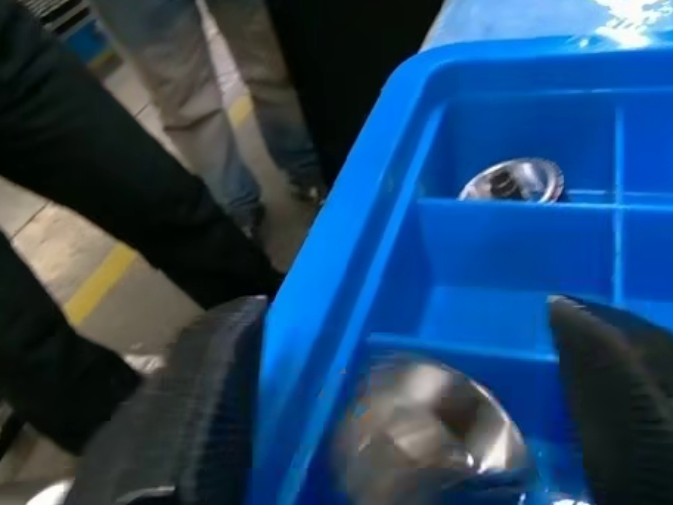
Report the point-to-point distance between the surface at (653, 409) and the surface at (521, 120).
0.141 meters

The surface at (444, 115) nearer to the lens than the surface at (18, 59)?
yes

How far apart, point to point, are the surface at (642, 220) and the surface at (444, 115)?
0.074 meters

